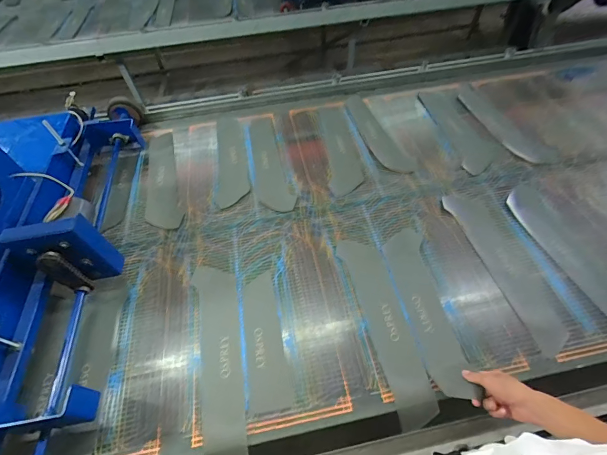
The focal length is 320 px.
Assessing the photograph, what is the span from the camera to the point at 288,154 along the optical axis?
3.593 feet

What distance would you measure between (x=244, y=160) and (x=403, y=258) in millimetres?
606

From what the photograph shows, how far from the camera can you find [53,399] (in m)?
0.67

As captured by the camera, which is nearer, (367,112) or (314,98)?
(367,112)

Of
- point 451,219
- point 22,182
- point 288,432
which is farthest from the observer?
point 451,219

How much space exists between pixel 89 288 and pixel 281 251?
1.575 feet

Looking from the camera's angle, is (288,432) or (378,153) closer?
(288,432)

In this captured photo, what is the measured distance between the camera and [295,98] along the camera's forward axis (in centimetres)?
139.3

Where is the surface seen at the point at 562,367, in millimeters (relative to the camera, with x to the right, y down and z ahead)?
(578, 312, 710)

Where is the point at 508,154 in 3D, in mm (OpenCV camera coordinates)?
(773, -276, 1200)

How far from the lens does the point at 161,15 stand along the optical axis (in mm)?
1782

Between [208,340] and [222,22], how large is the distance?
192.6 cm

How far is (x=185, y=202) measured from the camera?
1016 millimetres

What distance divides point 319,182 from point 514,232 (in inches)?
23.91

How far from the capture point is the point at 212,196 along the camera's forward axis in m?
1.03

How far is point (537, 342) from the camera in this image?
74.1 cm

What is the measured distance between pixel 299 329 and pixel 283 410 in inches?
6.77

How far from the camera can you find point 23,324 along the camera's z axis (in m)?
0.69

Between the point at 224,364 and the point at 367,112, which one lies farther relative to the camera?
the point at 367,112

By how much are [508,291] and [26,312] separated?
45.39 inches

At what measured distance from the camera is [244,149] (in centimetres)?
112.6

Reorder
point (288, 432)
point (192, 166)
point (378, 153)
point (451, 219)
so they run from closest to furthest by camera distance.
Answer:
point (288, 432), point (451, 219), point (192, 166), point (378, 153)

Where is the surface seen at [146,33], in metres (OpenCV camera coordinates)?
(-0.864, -1.071, 1.756)
